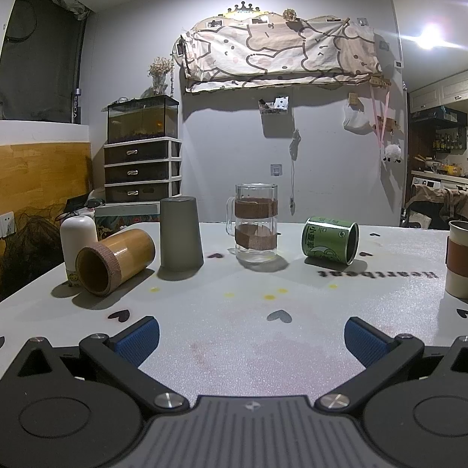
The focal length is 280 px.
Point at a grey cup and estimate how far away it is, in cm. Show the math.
Pixel: (181, 233)
Edge pixels: (160, 235), (200, 232)
Size in the image = √((200 - 160)² + (235 - 232)²) = 40 px
True size ≈ 6.7 cm
Depth = focal length · true size / size in the image = 280 · 6.7 / 40 = 46.9 cm
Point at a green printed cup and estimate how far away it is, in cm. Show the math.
Pixel: (330, 241)
Edge pixels: (325, 259), (334, 219)
Size in the image = √((334 - 325)² + (259 - 219)²) = 41 px
True size ≈ 6.9 cm
Depth = focal length · true size / size in the image = 280 · 6.9 / 41 = 47.1 cm
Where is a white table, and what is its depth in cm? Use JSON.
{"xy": [237, 340], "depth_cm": 27.4}
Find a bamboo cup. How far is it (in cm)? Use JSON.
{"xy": [115, 262], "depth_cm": 34.4}
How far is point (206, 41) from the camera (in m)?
1.078
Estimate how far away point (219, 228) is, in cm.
71.1
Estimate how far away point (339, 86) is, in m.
1.121
